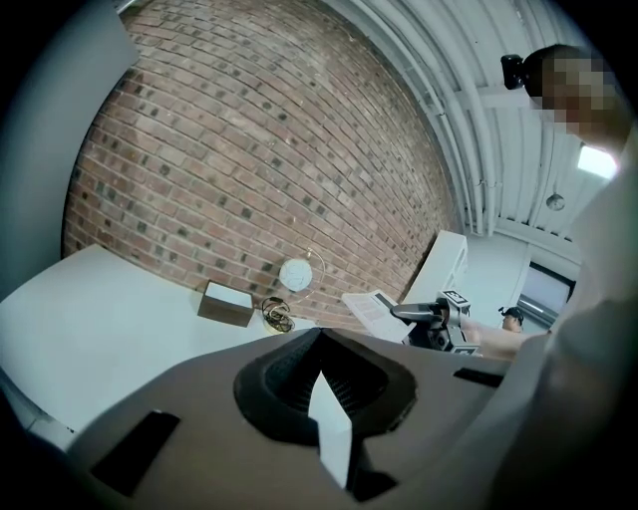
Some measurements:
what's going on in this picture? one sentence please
a fisheye view of a room with a brick wall and a white table with a few items on it, while a person on the right holds a dark device.
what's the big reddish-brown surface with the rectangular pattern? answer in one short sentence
it's a brick wall.
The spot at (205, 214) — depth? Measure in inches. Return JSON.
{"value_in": 19.0}
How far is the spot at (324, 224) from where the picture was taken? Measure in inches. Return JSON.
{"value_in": 28.9}
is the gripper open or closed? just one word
closed
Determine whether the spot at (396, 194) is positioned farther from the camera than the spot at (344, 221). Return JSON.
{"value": true}
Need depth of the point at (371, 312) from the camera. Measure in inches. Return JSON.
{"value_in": 10.9}
